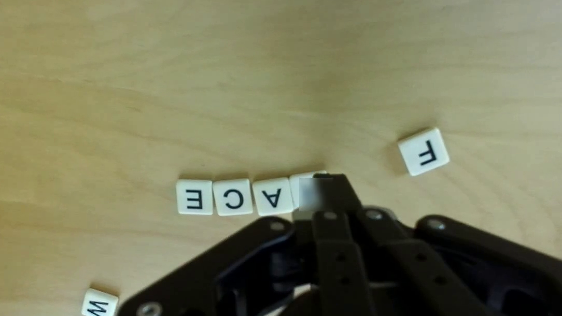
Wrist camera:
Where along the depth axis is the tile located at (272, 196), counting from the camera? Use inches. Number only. 8
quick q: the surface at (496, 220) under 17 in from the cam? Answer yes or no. Yes.
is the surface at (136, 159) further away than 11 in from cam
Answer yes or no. No.
